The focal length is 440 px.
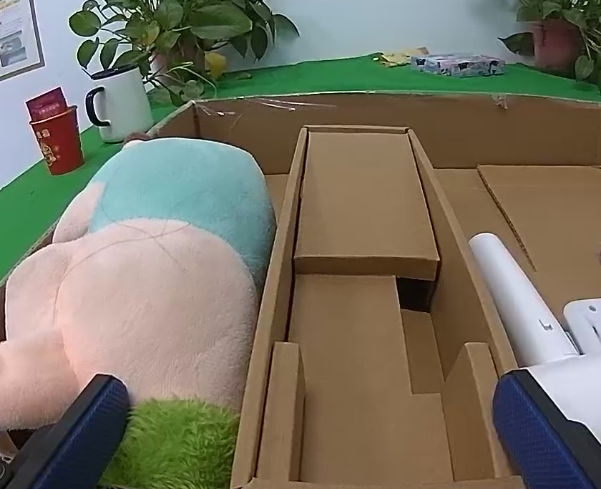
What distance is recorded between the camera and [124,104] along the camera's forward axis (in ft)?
1.84

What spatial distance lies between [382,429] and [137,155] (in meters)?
0.14

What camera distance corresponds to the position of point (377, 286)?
7.24 inches

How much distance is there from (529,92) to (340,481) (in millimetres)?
752

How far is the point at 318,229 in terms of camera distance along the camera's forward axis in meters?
0.20

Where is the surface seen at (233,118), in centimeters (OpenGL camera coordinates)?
(-5.8, 10.8, -36.7)

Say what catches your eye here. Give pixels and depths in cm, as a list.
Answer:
- white mug (123, 100): 56.0 cm
- large cardboard box (452, 111): 34.2 cm
- white hair dryer (581, 361): 11.6 cm
- long cardboard insert (366, 297): 17.9 cm
- red cup (59, 136): 47.5 cm
- plush toy (137, 268): 12.2 cm

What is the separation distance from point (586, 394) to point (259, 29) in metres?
0.99

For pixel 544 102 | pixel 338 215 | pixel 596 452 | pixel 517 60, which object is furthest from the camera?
pixel 517 60

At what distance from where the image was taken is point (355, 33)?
964 mm

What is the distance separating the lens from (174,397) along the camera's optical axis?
100 mm

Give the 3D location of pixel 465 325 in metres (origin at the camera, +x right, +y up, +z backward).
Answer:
(0.058, -0.029, -0.147)

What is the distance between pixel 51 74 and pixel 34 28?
0.15m

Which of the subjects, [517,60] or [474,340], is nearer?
[474,340]

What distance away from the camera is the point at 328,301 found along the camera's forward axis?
0.584 ft

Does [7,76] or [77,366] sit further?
[7,76]

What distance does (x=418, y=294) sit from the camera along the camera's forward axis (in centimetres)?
20.1

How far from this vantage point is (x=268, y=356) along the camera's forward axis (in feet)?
0.39
